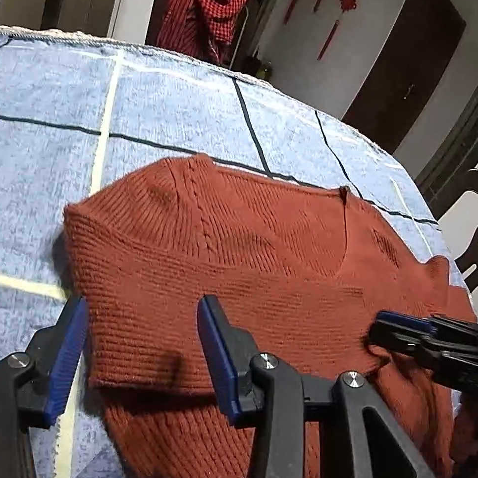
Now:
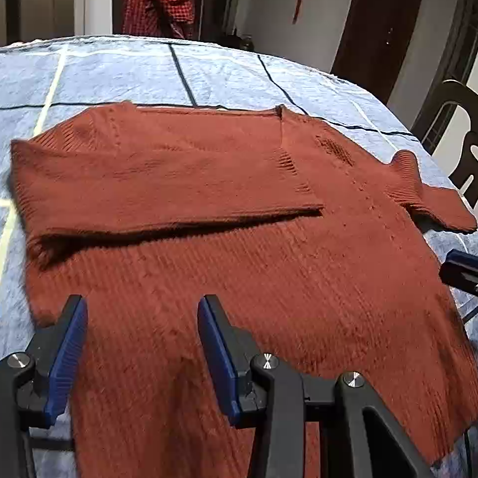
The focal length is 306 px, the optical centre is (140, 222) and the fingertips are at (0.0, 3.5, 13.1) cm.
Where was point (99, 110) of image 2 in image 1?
[176, 163]
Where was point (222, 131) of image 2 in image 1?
[297, 214]
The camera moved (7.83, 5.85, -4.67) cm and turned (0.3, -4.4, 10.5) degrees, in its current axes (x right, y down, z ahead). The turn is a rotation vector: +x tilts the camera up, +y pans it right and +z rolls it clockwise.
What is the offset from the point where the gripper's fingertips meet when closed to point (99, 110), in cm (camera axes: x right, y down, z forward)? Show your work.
Same point in image 1: (176, 163)
Lens distortion: small
With the camera's turn undone = (176, 163) rotated by (-0.3, 4.4, -10.5) degrees = (189, 156)
Parallax in x = 189 - 99 = 90 px
Pixels from centre = 189 - 140 = 49 px
Depth = (focal length * move right - pixels from centre * move ahead) / parallax = (306 * 7.83 - 49 * (-4.67)) / 90 = (2395.98 - (-228.83)) / 90 = 2624.81 / 90 = 29.2 cm
Right of the camera ~ -4.2 cm
Down from the camera ~ -11.3 cm
Offset = (right, down, depth) - fingertips = (-4.2, -11.3, 29.2) - (0.0, 3.5, 13.1) = (-4.2, -14.8, 16.1) cm
Is that point where the fingertips would close? no
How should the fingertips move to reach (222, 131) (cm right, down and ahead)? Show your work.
Same point in image 1: (297, 214)
Lens distortion: too large to triangulate
Depth ~ 28.9 cm
Right of the camera ~ 8.2 cm
Down from the camera ~ -9.2 cm
Offset = (right, down, depth) - fingertips = (8.2, -9.2, 28.9) - (0.0, 3.5, 13.1) = (8.2, -12.7, 15.8) cm
Is that point where the fingertips would close? no
